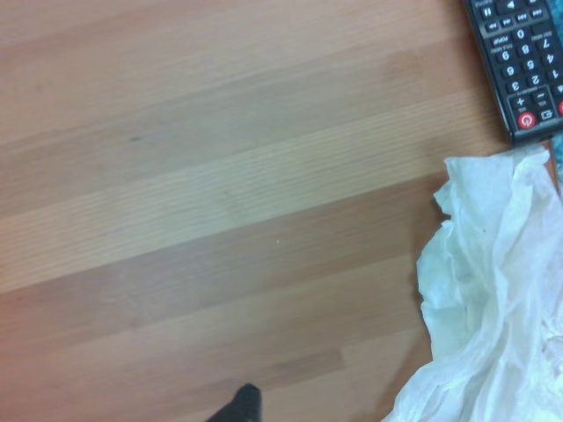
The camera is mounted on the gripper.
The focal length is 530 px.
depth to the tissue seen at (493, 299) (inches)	12.4
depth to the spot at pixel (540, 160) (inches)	12.8
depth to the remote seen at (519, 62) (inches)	12.8
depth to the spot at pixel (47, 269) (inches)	13.4
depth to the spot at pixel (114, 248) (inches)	13.4
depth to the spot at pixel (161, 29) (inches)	13.7
